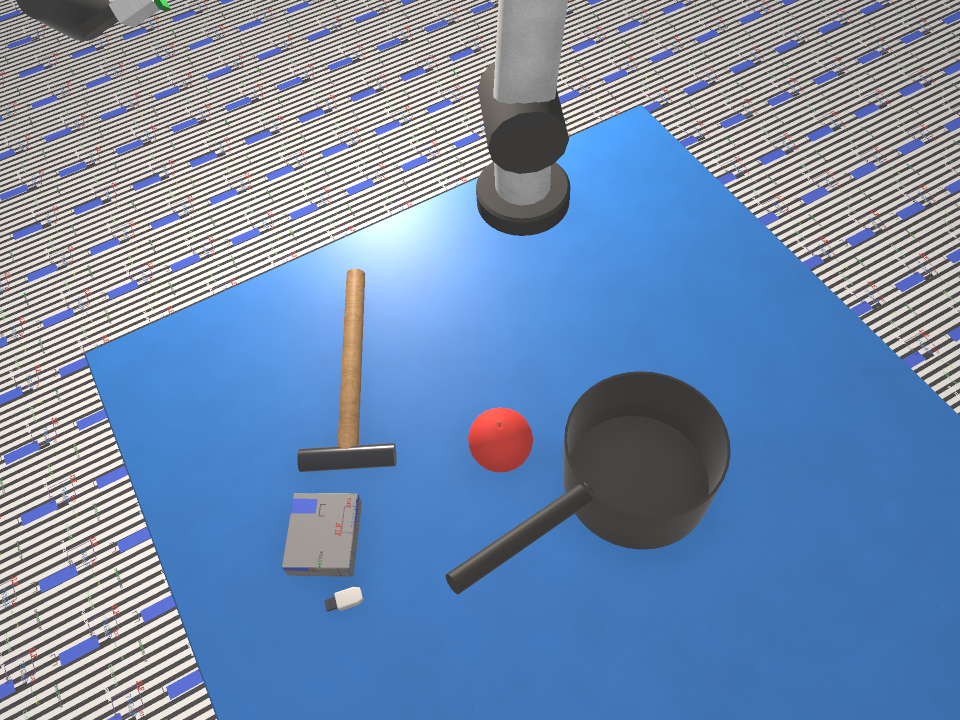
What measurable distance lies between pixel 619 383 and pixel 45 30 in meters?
2.435

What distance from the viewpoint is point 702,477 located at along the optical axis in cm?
94.0

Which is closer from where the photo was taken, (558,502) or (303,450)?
(558,502)

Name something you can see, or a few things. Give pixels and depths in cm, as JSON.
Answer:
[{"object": "hammer", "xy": [349, 398], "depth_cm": 99.3}, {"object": "box", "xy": [322, 534], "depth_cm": 90.0}]

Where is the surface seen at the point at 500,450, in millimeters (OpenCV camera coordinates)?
(22, 98, 909)

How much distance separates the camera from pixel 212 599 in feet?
2.942

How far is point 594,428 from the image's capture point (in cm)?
97.9

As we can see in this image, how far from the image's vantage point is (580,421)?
937 mm

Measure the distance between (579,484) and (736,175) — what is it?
1479 millimetres

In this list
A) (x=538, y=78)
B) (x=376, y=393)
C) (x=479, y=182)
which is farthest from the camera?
(x=479, y=182)

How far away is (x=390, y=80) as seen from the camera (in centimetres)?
235.3

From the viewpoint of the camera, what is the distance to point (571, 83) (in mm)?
2309

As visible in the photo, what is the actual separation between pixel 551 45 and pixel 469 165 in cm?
124.5

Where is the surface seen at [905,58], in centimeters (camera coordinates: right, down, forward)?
(116.8, -82.7, 229.6)

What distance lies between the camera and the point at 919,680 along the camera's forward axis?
0.819 meters

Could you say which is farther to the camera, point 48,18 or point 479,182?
point 479,182

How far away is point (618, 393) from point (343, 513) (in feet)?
1.089

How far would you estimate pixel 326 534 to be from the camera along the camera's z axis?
90.0 centimetres
